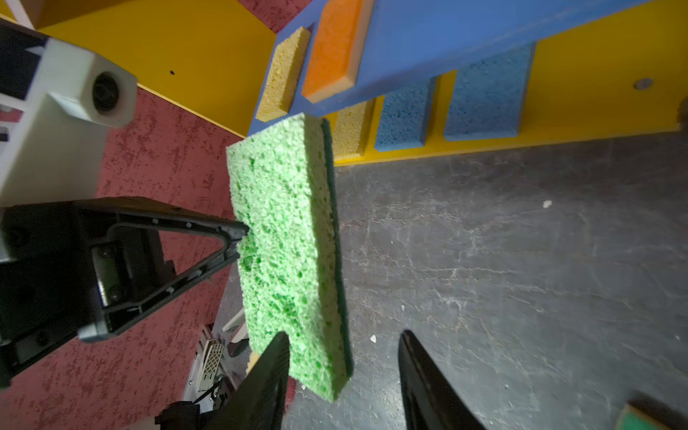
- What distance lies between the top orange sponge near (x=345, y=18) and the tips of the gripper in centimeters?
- Around 28.1 cm.
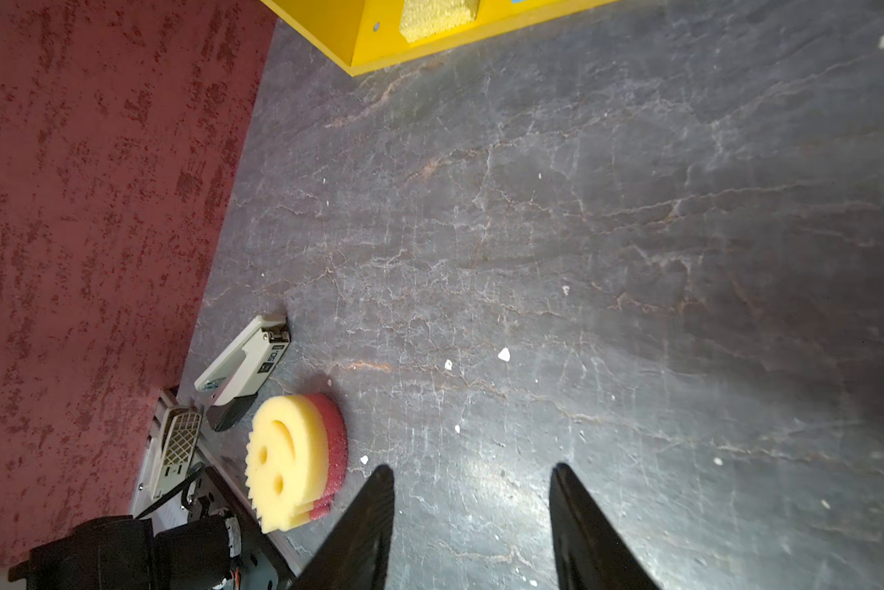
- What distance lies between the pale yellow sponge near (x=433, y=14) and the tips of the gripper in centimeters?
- Around 33.5 cm.
